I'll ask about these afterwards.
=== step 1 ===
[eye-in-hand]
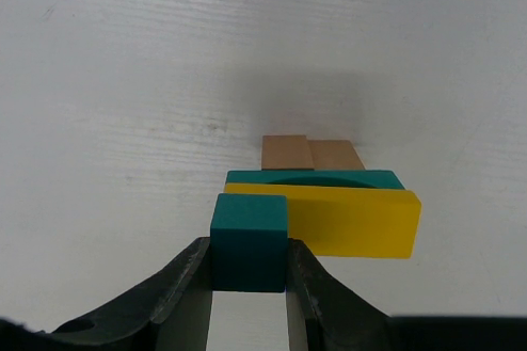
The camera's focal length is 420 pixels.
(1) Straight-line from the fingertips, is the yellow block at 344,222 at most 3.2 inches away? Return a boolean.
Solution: true
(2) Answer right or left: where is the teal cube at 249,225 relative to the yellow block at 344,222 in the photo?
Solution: left
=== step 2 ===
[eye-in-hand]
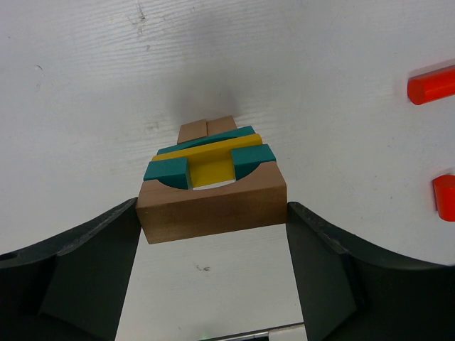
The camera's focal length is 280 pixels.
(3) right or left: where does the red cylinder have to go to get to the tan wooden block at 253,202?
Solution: left
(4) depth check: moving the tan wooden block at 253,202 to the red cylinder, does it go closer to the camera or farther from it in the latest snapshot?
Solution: farther
